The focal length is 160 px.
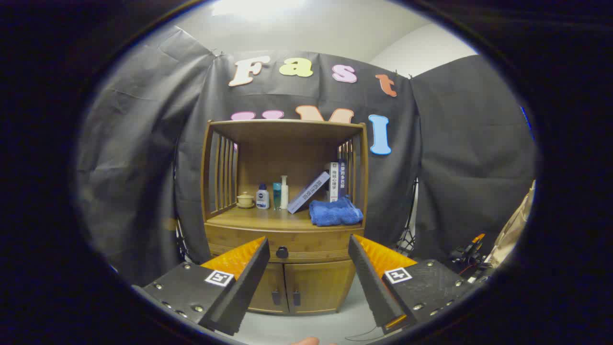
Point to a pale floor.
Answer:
(306, 326)

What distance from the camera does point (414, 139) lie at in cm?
100.6

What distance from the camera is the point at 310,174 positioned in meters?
0.846

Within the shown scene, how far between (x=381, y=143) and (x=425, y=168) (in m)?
0.438

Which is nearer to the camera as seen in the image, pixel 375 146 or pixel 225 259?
pixel 225 259

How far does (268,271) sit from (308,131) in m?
0.618

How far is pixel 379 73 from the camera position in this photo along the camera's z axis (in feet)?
3.241

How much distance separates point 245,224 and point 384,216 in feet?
2.956

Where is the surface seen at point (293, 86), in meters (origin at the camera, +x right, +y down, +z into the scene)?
(-0.112, -0.684, 0.847)

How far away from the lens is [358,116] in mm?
926

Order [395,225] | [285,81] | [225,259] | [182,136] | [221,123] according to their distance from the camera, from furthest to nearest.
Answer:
[395,225] > [285,81] > [182,136] > [221,123] > [225,259]

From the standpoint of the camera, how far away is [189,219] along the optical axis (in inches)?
27.38

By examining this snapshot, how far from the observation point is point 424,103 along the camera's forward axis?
95.9 cm

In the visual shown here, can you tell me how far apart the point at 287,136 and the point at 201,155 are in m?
0.527

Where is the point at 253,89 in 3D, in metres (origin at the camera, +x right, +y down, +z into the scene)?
(-0.370, -0.654, 0.798)

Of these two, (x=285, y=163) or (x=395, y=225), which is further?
(x=395, y=225)

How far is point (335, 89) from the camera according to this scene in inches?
35.52

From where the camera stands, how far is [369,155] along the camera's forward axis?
3.078 ft
